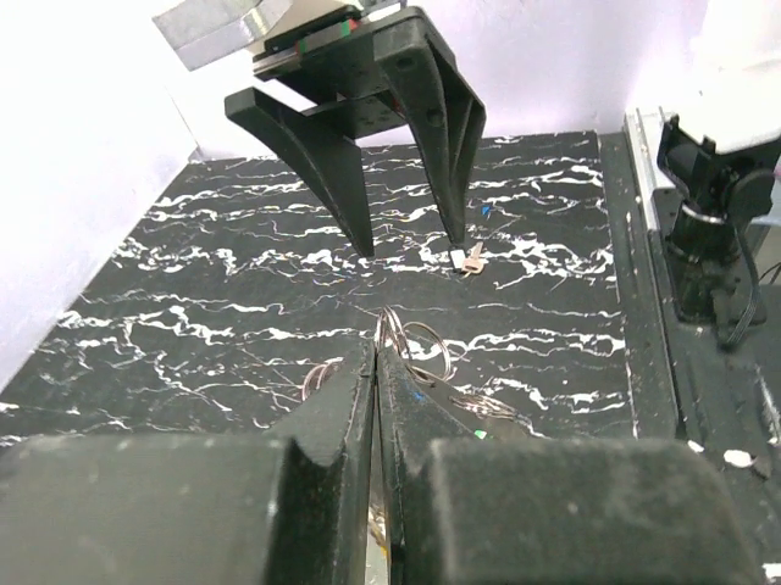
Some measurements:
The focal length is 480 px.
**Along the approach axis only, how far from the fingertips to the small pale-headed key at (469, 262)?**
about 30.4 centimeters

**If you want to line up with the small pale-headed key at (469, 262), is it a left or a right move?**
right

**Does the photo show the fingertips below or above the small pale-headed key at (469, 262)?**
below

